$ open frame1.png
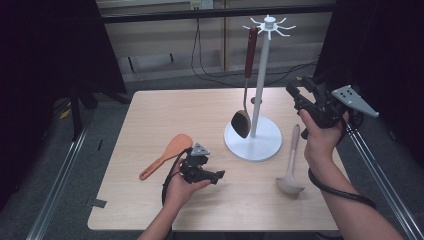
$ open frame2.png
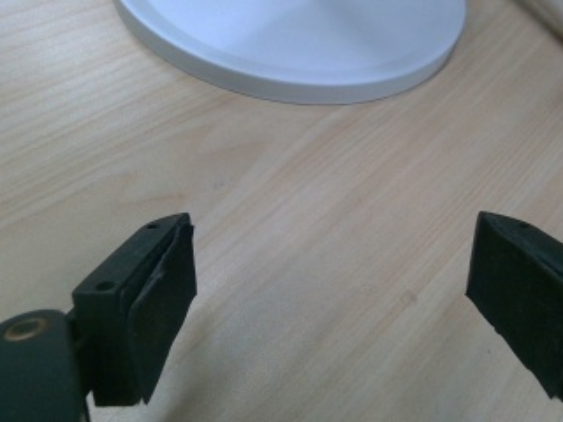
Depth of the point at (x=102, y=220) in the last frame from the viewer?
~143 mm
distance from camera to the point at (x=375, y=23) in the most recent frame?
~205 mm
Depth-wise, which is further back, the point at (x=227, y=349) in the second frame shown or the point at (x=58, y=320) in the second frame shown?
The point at (x=227, y=349) in the second frame shown
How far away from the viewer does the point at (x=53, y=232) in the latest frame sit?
~139 mm
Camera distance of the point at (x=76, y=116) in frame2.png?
~165 mm
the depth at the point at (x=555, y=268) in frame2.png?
~68 mm
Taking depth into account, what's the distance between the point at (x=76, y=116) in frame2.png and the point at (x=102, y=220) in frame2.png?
~53 mm
